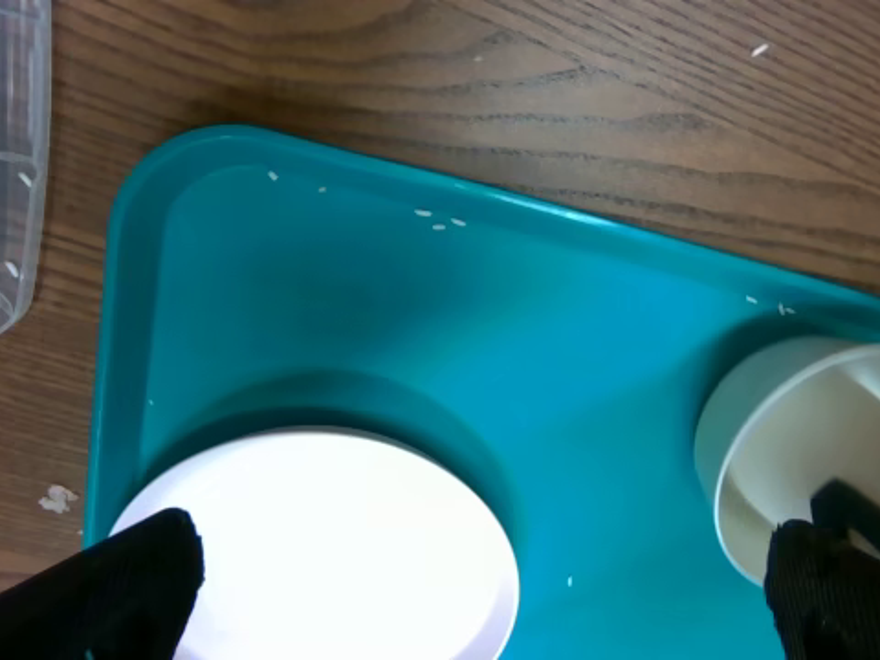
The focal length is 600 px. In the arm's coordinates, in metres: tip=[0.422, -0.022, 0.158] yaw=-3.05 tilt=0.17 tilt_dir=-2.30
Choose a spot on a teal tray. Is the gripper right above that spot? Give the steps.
Teal tray: at (517, 338)
Spot straight below the gripper: (435, 282)
Error right in the image ≈ 0.035 m
Error up in the image ≈ -0.025 m
Image right, in the arm's axes = (cos(yaw), sin(yaw)) = (cos(-3.05), sin(-3.05)) = (-0.996, -0.091)
Image up, in the arm's axes = (-sin(yaw), cos(yaw)) = (0.091, -0.996)
Move = error right · image right + error up · image up = 0.035 · (-0.996, -0.091) + (-0.025) · (0.091, -0.996) = (-0.037, 0.022) m
Goal = tip + move = (0.422, -0.022) + (-0.037, 0.022) = (0.385, 0.000) m
Length of the move = √((-0.037)² + 0.022²) = 0.043 m
Lined up (within 0.02 m)? 0.043 ≥ 0.02, so no
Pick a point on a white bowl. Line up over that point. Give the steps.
White bowl: at (360, 560)
Spot straight below the gripper: (435, 282)
Error right in the image ≈ -0.039 m
Error up in the image ≈ -0.137 m
Image right, in the arm's axes = (cos(yaw), sin(yaw)) = (cos(-3.05), sin(-3.05)) = (-0.996, -0.091)
Image up, in the arm's axes = (-sin(yaw), cos(yaw)) = (0.091, -0.996)
Move = error right · image right + error up · image up = -0.039 · (-0.996, -0.091) + (-0.137) · (0.091, -0.996) = (0.026, 0.140) m
Goal = tip + move = (0.422, -0.022) + (0.026, 0.140) = (0.448, 0.118) m
Length of the move = √(0.026² + 0.140²) = 0.142 m
Lined up before the move (within 0.02 m)? 0.142 ≥ 0.02, so no
